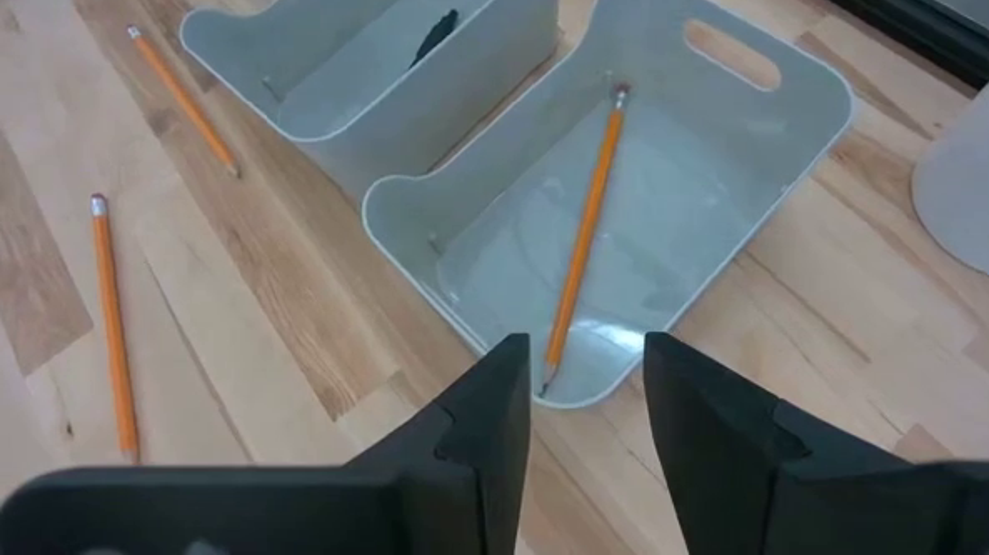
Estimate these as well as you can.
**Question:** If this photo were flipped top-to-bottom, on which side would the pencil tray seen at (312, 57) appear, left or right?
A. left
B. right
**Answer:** A

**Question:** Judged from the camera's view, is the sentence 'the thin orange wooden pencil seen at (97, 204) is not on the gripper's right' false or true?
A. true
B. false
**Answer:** A

